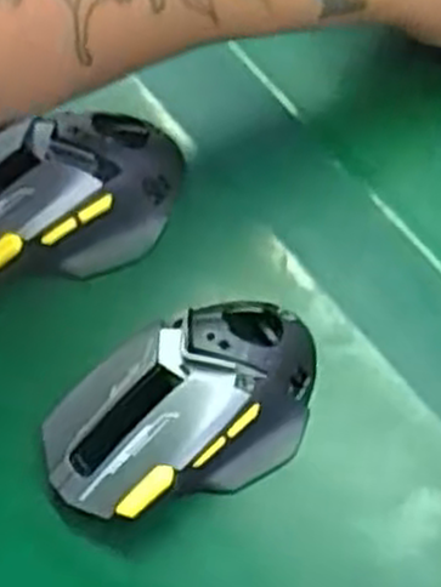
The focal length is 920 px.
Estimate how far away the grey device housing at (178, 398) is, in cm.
37.3
